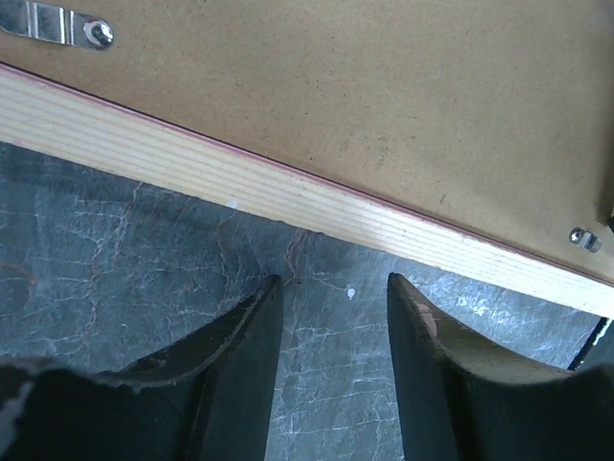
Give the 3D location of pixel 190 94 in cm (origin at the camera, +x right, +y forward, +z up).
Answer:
(-3.1, 11.3, 3.6)

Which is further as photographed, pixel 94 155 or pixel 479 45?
pixel 479 45

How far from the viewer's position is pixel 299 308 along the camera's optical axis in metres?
0.16

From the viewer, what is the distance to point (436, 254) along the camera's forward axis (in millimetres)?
145

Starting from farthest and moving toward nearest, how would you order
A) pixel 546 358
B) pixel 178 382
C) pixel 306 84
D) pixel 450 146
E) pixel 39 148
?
pixel 546 358
pixel 450 146
pixel 306 84
pixel 39 148
pixel 178 382

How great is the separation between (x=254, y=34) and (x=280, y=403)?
5.46 inches

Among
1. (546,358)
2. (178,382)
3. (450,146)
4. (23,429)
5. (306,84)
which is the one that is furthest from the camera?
(546,358)

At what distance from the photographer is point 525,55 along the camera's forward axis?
139mm

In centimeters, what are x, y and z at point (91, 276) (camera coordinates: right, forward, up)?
(-6.6, 13.3, -1.4)

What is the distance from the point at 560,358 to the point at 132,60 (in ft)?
0.82

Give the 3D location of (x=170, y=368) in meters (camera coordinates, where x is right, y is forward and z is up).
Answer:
(-0.023, 0.071, -0.023)

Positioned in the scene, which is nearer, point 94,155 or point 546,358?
point 94,155

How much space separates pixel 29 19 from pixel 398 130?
0.330 ft

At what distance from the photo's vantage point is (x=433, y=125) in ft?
0.45

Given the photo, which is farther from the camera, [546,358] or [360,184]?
[546,358]

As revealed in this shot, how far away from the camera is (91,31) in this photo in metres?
0.10

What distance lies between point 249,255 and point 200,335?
56 mm

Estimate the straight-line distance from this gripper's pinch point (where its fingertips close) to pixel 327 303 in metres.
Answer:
0.02

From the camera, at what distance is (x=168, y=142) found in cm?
10.7

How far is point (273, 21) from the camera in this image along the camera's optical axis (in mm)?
113

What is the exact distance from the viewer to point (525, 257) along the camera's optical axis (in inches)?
6.26

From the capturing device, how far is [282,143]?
0.410 feet

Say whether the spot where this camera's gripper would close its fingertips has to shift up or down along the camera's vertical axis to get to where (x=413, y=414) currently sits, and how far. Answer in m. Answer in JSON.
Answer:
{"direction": "down", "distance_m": 0.024}

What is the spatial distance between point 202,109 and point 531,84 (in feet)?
0.38

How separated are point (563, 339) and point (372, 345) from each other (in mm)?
122

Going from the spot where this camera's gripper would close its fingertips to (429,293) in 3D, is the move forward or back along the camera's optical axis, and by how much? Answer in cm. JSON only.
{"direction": "forward", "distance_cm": 2.9}

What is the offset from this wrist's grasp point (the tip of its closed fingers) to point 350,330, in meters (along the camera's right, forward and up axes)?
(0.009, 0.022, -0.023)
